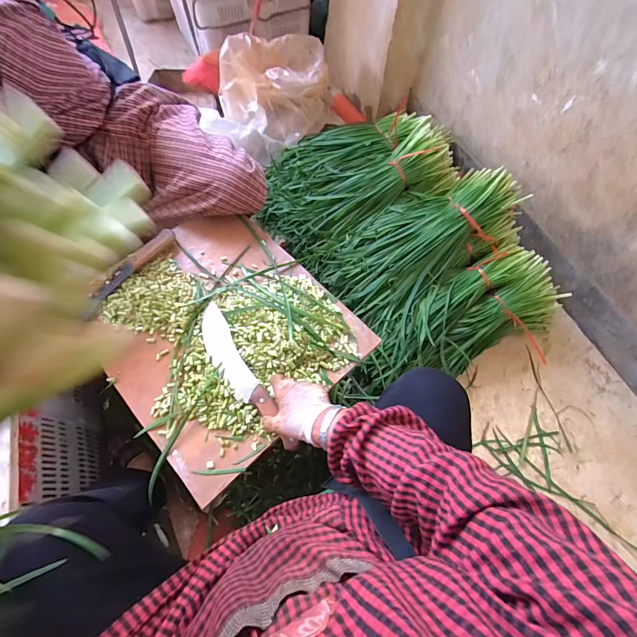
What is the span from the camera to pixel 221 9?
1120 millimetres

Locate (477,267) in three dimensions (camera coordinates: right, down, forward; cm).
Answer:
(39.4, -12.7, 83.3)

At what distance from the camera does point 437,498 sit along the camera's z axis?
0.332 meters

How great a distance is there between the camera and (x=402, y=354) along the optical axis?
817 millimetres

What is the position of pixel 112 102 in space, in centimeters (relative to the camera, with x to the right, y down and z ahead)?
(-43.5, -45.6, 71.1)

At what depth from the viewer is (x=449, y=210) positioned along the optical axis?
83.8cm

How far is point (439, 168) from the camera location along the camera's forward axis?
94.1cm

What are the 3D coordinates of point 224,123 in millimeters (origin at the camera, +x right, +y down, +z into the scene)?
(-288, -599, 1033)

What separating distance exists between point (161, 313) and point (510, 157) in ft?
3.331

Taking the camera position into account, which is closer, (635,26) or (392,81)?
(635,26)

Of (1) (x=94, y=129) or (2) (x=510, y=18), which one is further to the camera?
(2) (x=510, y=18)

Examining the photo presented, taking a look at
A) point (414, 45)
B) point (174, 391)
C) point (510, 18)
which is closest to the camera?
point (174, 391)

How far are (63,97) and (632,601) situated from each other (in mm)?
982

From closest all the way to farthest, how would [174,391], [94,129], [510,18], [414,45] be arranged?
[174,391], [94,129], [510,18], [414,45]

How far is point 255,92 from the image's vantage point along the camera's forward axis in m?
1.056

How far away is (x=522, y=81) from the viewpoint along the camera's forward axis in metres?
0.845

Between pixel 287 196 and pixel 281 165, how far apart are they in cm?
12.7

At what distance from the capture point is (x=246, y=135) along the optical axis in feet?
3.443

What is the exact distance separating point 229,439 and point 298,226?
2.120 ft

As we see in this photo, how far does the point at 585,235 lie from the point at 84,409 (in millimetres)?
1284

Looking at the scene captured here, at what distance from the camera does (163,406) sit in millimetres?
583

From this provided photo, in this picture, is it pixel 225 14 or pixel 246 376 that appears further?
pixel 225 14

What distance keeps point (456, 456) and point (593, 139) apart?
2.697ft
